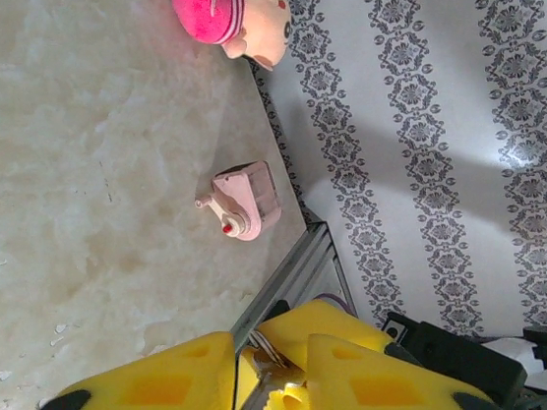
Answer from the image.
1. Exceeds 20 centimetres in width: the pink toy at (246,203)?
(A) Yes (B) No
B
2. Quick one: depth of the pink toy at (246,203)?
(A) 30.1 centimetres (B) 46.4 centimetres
B
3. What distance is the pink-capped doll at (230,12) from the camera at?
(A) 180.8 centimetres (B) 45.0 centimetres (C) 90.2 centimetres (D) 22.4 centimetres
B
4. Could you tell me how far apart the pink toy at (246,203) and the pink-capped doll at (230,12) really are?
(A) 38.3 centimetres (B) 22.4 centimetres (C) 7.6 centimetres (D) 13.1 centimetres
B
